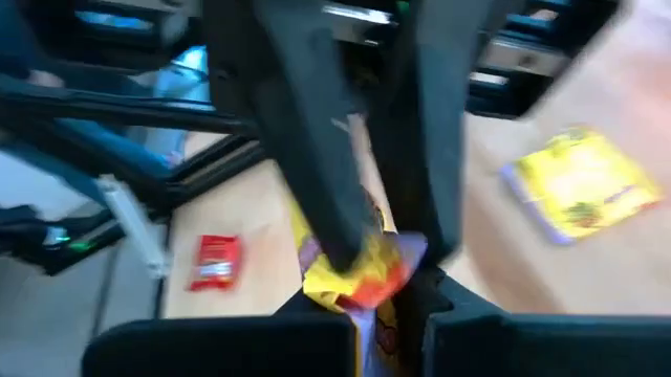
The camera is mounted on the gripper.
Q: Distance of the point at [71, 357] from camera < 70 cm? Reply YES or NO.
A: NO.
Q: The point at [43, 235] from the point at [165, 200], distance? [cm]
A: About 23.9 cm.
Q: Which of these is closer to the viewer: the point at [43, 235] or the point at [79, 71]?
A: The point at [79, 71].
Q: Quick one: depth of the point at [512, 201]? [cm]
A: About 29.1 cm.
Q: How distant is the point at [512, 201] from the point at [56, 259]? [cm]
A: About 68.8 cm.
